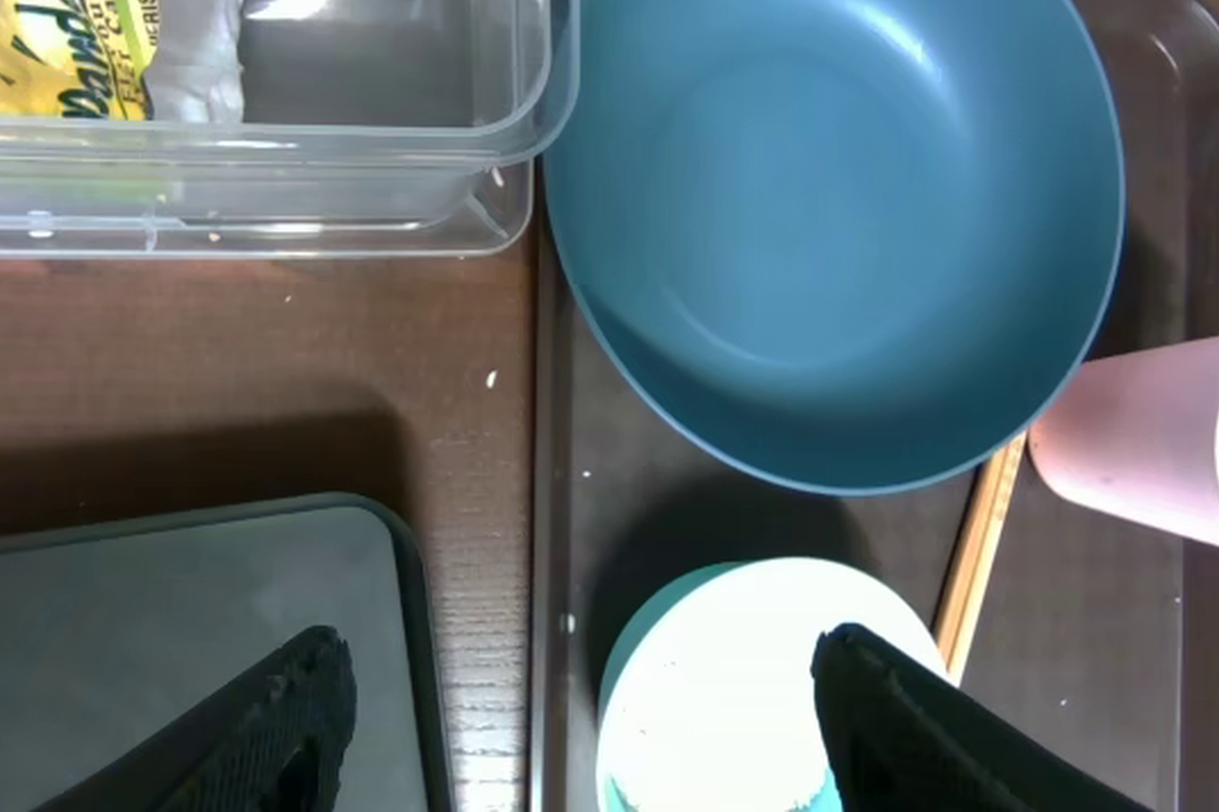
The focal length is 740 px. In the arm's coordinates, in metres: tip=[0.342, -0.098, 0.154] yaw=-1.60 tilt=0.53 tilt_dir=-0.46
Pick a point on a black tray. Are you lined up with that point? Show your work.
Black tray: pixel (1106, 651)
Spot straight below the gripper: (462, 512)
Error right in the picture ≈ 0.271 m
Error up in the picture ≈ -0.064 m
Picture right, in the arm's axes = (cos(yaw), sin(yaw)) = (cos(-1.60), sin(-1.60)) = (-0.029, -1.000)
Picture up, in the arm's axes = (-sin(yaw), cos(yaw)) = (1.000, -0.029)
Move = error right × picture right + error up × picture up = 0.271 × (-0.029, -1.000) + (-0.064) × (1.000, -0.029) = (-0.072, -0.269) m
Target = tip + move = (0.342, -0.098) + (-0.072, -0.269) = (0.270, -0.367) m
Distance to move = √((-0.072)² + (-0.269)²) = 0.278 m
Lined up (within 0.02 m)? 0.278 ≥ 0.02, so no
